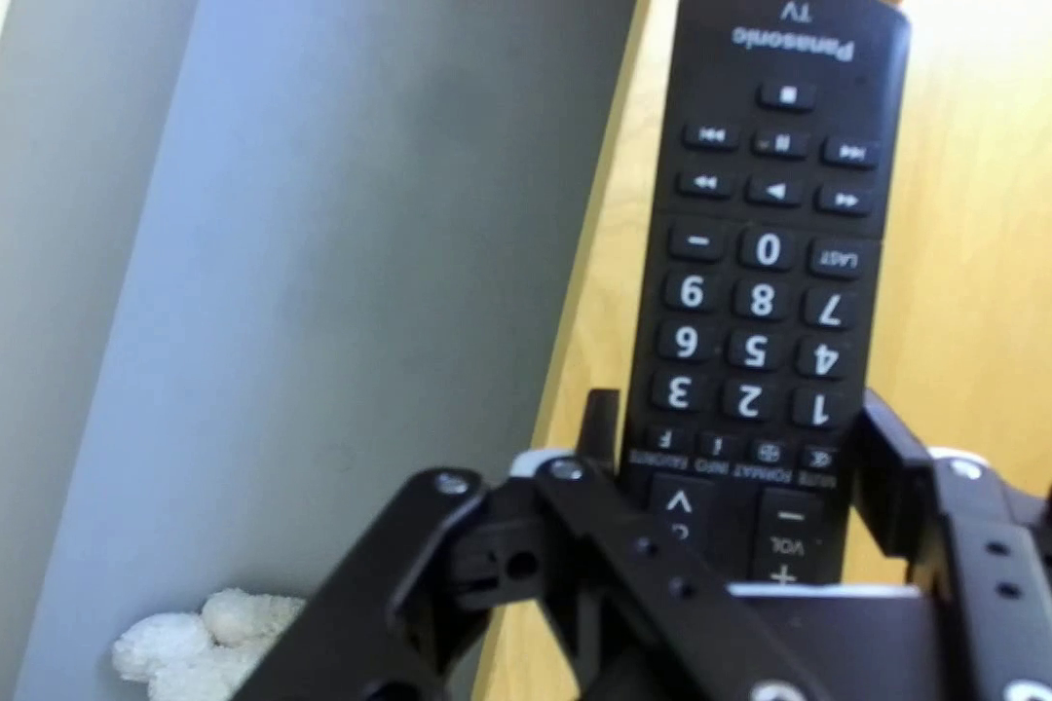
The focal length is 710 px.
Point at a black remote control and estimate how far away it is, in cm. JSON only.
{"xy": [787, 66], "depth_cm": 14.2}
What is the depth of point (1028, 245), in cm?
32.2
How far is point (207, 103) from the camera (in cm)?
43.6
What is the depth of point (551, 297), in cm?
50.6
